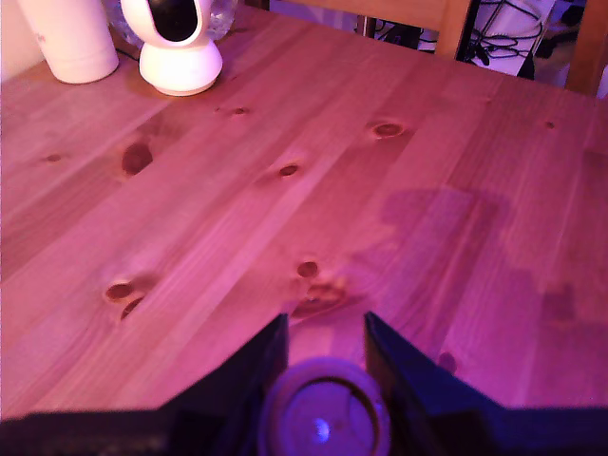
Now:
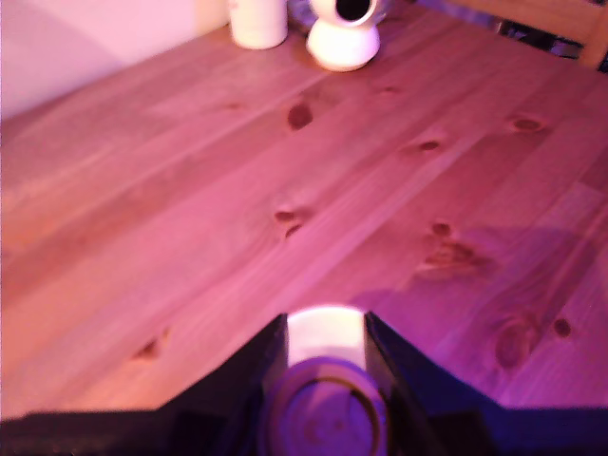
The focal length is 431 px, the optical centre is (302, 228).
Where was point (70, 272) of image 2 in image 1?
out of view
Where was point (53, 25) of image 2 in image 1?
out of view
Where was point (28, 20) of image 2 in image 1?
out of view
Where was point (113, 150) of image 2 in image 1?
out of view
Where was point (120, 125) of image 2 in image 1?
out of view
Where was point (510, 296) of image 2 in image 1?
hidden
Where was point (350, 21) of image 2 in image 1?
[181, 40]
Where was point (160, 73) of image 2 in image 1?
out of view
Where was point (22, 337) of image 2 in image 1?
out of view
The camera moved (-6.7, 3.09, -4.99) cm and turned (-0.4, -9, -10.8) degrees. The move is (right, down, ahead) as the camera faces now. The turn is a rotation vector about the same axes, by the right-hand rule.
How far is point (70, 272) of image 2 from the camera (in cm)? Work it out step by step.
Same point in image 1: out of view, so can't triangulate
Estimated depth ~ 32.6 cm
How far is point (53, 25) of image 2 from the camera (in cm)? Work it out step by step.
Same point in image 1: out of view, so can't triangulate
Estimated depth ~ 46.9 cm
